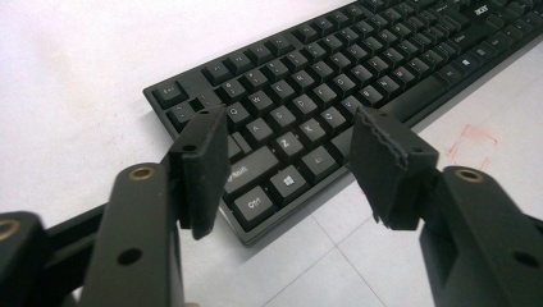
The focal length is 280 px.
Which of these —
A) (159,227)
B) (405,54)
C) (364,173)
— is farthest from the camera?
(405,54)

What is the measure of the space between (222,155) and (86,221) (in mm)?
46

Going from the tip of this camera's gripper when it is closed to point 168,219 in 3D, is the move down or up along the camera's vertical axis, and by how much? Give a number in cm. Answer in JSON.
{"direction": "down", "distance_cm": 2.0}

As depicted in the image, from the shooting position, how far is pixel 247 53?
0.21m

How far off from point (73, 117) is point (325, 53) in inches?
7.52

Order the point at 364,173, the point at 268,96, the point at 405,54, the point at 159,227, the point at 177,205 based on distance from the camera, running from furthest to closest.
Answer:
the point at 405,54 > the point at 268,96 > the point at 364,173 > the point at 177,205 > the point at 159,227

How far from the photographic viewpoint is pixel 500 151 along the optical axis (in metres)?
0.21

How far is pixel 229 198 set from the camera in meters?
0.15

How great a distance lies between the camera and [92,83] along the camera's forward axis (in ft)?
0.69

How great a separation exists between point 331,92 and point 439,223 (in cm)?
13.8

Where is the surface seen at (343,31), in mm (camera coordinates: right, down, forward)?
(61, -103, 233)

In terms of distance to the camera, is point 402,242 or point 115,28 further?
point 115,28

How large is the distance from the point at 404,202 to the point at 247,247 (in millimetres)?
98

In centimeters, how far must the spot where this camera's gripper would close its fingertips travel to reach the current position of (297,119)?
8.3

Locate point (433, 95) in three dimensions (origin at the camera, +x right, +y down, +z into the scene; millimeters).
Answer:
(121, -44, 207)

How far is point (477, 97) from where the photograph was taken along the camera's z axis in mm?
234

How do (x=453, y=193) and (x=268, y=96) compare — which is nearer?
(x=453, y=193)

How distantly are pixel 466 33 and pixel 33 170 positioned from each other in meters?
0.35

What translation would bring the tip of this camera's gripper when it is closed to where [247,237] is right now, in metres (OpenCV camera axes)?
(-0.017, 0.049, 0.038)

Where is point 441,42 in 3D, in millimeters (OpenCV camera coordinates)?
(146, -95, 237)

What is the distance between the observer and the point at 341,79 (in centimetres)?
20.3

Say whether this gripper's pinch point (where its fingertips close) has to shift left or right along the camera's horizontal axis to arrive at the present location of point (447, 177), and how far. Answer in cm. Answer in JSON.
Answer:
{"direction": "right", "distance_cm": 4.2}

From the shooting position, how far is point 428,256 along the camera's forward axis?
0.08m

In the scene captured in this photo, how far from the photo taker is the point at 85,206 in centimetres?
16.2

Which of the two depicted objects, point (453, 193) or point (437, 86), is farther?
point (437, 86)

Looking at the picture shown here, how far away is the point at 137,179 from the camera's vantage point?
0.245 ft

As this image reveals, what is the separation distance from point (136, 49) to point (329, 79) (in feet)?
0.54
